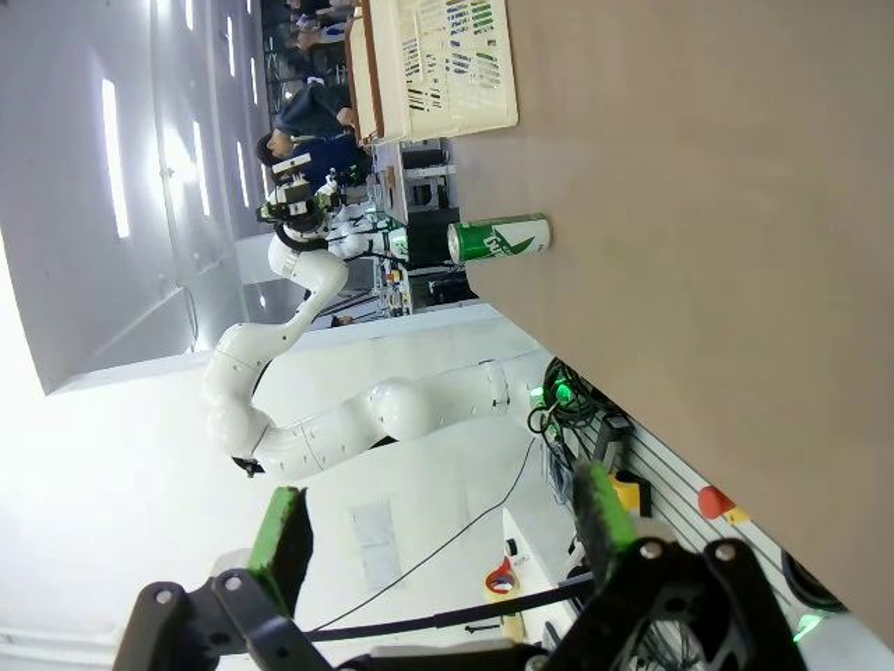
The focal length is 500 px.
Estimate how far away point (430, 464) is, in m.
2.18
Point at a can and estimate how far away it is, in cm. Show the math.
Location: (510, 236)
Opposite edges: (448, 244), (549, 231)
Apparent size = √((549 − 448)² + (244 − 231)²) = 102 px
Physical size ≈ 13.7 cm
Distance from the camera = focal length × physical size / apparent size = 500 × 13.7 / 102 = 67.2 cm
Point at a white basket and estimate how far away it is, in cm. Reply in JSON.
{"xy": [454, 41], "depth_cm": 61.5}
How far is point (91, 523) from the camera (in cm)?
188.4
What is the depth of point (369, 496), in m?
2.15
